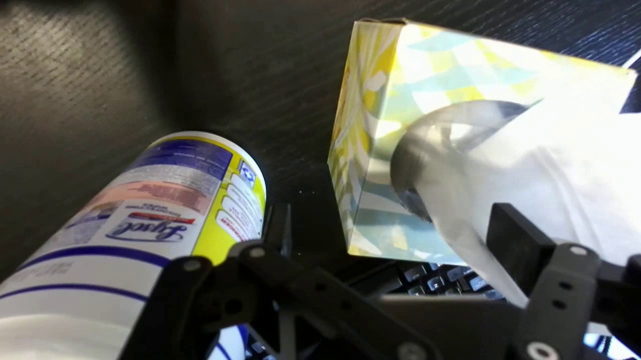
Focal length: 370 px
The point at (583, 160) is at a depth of 147 millimeters.
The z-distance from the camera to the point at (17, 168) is 293 millimeters.
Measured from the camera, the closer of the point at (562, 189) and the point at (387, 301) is the point at (387, 301).
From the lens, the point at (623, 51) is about 302 millimeters away.
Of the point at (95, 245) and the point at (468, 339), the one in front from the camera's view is the point at (468, 339).
